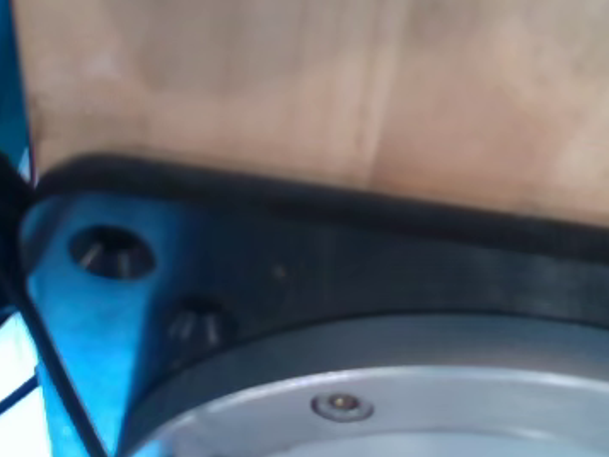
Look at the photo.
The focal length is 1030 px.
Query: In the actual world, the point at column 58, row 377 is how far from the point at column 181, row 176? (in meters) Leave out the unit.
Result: 0.033
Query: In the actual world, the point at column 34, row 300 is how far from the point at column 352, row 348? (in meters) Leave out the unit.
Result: 0.044
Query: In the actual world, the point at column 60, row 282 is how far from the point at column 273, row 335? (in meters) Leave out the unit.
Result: 0.029
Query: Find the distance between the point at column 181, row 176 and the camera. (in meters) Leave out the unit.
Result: 0.123
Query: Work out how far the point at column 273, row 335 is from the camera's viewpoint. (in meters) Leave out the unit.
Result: 0.140
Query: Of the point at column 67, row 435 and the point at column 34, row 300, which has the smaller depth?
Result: point at column 34, row 300
